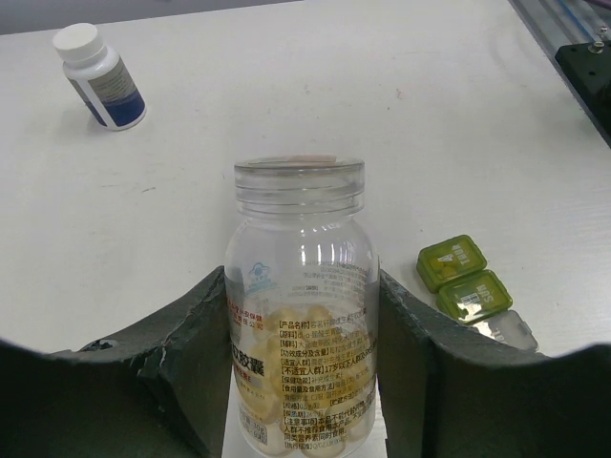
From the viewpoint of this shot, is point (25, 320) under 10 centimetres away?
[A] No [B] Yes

A

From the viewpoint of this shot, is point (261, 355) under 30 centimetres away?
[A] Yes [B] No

A

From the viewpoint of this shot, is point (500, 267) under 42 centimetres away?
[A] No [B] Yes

B

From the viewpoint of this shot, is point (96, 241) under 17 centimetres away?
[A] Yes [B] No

B

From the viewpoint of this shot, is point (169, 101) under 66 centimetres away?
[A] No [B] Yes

B

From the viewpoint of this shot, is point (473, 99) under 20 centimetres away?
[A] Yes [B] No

B

